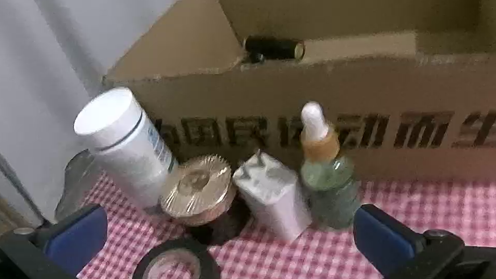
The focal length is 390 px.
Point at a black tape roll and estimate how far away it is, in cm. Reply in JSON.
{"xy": [176, 275], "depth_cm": 27.1}
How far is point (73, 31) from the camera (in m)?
1.259
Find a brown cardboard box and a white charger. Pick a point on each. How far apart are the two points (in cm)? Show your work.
Brown cardboard box: at (380, 91), depth ≈ 20.9 cm
White charger: at (273, 197), depth ≈ 23.7 cm
Difference in the image plane ≈ 8.7 cm
Depth difference = 23.7 - 20.9 = 2.8 cm
Distance = √(difference in the image plane² + depth difference²) = √(8.7² + 2.8²) = 9.1 cm
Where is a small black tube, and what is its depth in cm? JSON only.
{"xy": [273, 48], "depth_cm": 43.8}
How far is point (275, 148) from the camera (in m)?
0.280
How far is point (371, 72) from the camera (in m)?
0.202
